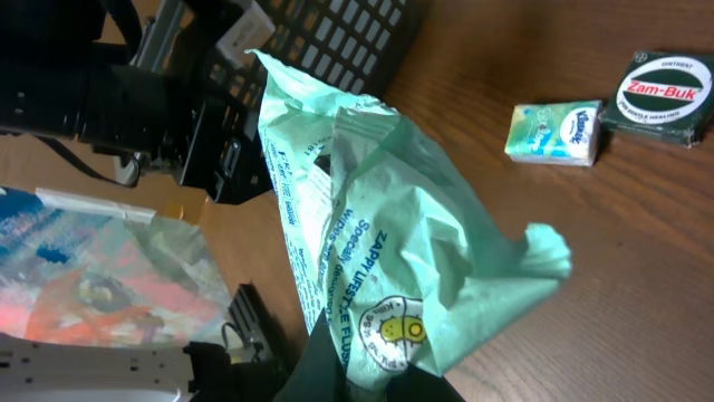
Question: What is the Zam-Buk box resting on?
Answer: a brown wooden surface

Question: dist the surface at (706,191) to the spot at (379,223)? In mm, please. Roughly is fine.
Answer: 315

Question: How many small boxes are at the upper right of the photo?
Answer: two

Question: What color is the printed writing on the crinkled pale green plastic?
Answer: blue

